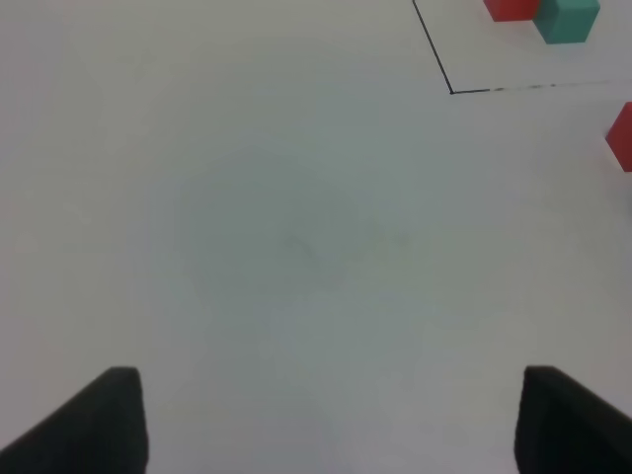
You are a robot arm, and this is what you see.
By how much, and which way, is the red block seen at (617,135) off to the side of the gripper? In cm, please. For the fingers to line up with the red block seen at (617,135), the hand should shift 23.1 cm to the right.
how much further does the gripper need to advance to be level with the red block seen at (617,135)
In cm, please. The remaining forward travel before the fingers are even with the red block seen at (617,135) is 36.4 cm.
